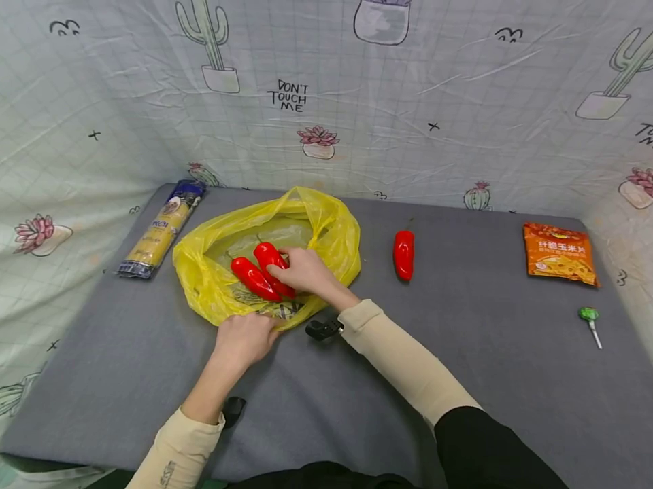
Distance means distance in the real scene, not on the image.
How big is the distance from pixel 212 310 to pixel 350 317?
0.792ft

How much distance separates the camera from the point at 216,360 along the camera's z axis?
421mm

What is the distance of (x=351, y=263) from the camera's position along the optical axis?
1.944 feet

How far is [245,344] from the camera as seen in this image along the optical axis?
1.448 ft

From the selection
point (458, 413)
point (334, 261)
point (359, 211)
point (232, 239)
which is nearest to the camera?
point (458, 413)

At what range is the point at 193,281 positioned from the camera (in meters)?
0.561

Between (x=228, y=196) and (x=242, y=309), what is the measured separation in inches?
13.40

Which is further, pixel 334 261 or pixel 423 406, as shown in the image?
pixel 334 261

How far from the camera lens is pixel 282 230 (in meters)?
0.696

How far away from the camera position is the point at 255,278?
588mm

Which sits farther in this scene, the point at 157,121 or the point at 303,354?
the point at 157,121

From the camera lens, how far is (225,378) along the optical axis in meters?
0.407

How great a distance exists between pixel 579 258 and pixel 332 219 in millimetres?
509

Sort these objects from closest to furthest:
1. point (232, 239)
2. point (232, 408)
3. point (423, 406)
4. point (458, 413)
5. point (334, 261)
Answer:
point (458, 413), point (423, 406), point (232, 408), point (334, 261), point (232, 239)

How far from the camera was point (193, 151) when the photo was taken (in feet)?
2.276

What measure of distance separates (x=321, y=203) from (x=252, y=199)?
0.211 metres

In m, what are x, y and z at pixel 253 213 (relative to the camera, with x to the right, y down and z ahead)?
(-0.153, -0.073, 0.675)

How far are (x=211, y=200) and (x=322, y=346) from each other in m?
0.464

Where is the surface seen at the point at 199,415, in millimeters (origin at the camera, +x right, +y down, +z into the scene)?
(-155, 231, 389)

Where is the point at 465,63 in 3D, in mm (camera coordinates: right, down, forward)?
(215, -310, 495)

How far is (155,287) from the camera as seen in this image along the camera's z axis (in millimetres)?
611

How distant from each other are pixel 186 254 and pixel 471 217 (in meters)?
0.625

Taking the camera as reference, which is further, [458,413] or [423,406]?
[423,406]
